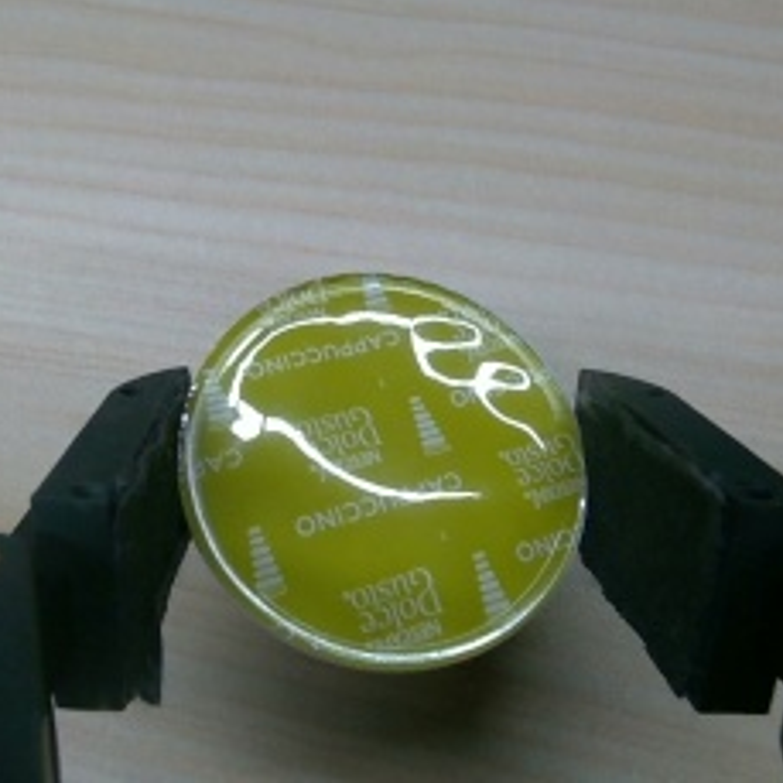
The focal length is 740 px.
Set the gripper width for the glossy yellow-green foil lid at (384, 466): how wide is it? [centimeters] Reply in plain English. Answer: The span of the glossy yellow-green foil lid at (384, 466) from edge to edge is 4.6 centimeters.
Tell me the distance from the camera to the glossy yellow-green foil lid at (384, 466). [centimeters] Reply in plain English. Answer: In this image, the depth of the glossy yellow-green foil lid at (384, 466) is roughly 8.2 centimeters.
